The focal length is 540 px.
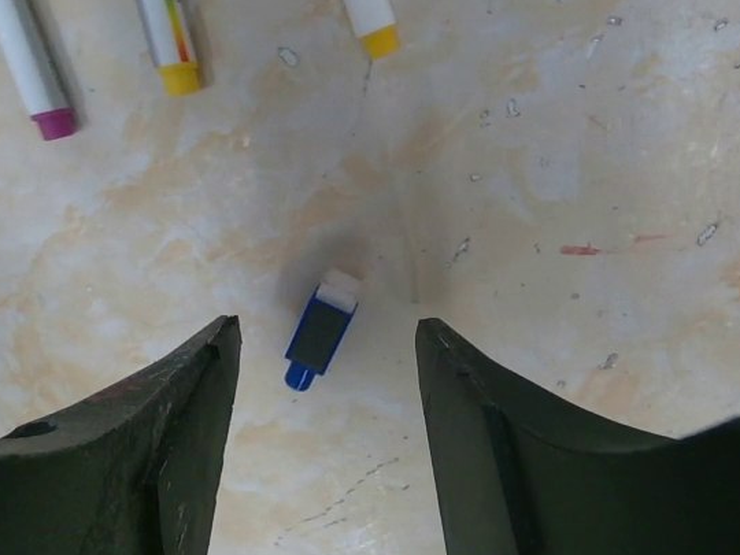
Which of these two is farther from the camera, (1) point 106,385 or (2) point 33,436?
(1) point 106,385

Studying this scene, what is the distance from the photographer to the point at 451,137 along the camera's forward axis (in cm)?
13.8

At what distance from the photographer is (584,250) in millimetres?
145

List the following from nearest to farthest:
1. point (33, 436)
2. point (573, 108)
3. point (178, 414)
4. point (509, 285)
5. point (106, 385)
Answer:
point (33, 436) < point (178, 414) < point (573, 108) < point (509, 285) < point (106, 385)

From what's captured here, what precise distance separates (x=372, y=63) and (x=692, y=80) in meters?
0.075

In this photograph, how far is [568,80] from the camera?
129 mm

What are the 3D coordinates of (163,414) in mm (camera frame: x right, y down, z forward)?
(-34, 23, 88)

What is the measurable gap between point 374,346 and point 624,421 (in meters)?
0.077

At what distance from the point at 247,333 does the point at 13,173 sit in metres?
0.090

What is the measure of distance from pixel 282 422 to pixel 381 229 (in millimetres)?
78

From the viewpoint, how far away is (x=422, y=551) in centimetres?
19.6

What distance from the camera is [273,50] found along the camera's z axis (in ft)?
0.447

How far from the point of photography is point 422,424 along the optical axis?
0.174m

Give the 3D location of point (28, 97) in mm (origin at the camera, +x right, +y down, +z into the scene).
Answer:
(-94, -49, 140)

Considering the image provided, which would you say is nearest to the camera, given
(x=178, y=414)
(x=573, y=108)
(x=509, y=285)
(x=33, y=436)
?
(x=33, y=436)

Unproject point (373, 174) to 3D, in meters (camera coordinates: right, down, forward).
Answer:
(0.001, -0.028, 0.145)

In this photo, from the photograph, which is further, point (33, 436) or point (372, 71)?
point (372, 71)

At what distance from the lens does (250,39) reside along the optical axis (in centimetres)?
13.6

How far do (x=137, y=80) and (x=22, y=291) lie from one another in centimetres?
8.9

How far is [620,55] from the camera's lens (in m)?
0.126

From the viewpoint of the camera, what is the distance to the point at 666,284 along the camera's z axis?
0.145 m

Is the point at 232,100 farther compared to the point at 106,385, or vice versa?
the point at 106,385

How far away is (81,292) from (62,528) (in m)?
0.139
